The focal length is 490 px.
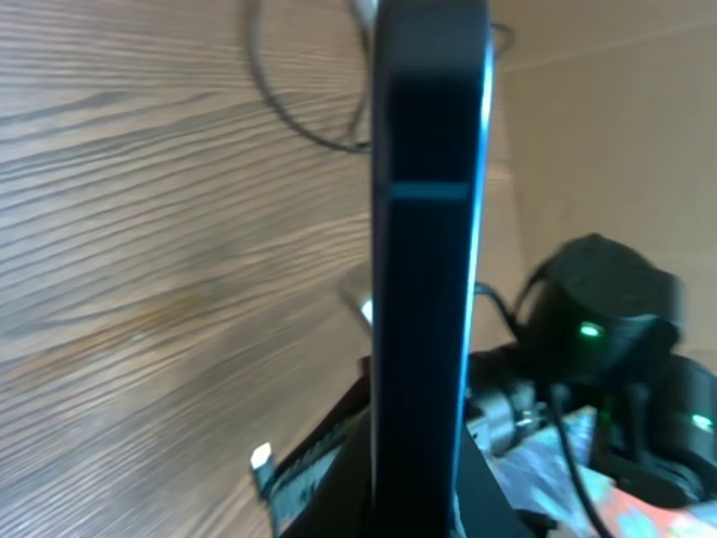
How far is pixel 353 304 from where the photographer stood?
0.500 metres

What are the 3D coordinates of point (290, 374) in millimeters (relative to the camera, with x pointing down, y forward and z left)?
(91, 424, 58)

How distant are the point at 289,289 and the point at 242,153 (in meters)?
0.119

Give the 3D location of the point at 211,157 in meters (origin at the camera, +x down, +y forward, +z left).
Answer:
(-0.082, 0.366, 0.108)

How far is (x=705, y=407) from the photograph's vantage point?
26.6 cm

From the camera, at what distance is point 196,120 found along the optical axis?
35.7cm

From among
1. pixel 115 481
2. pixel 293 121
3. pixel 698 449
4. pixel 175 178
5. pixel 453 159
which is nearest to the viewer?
pixel 453 159

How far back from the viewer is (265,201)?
0.407 meters

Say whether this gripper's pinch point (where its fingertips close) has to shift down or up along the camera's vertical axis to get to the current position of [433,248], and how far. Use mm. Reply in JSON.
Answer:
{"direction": "up", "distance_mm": 36}

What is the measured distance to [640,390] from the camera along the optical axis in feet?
0.845

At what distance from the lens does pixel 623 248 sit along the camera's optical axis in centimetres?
25.4

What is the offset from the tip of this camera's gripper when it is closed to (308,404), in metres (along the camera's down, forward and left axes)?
(0.087, 0.345, 0.051)

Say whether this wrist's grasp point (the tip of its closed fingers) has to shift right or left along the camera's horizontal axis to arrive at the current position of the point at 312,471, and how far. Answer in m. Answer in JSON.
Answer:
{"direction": "left", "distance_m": 0.029}

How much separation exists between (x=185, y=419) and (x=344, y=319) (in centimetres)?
18.7

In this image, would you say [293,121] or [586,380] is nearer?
[586,380]

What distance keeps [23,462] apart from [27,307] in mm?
81

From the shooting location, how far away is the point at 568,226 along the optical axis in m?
0.903

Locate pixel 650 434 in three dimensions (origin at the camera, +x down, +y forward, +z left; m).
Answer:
(0.092, 0.257, -0.163)

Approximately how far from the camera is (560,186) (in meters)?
0.890

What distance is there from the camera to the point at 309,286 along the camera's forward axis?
1.469 ft

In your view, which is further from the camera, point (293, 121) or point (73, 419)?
point (293, 121)

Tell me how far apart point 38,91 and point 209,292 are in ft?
0.513

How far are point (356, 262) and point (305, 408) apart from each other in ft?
0.511

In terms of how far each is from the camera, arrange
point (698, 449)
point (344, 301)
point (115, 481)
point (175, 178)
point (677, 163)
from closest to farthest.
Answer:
point (698, 449)
point (115, 481)
point (175, 178)
point (344, 301)
point (677, 163)

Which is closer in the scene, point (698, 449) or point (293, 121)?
point (698, 449)

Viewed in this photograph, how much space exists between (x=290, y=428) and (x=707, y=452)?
0.305 m

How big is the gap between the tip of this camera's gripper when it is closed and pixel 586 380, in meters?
0.207
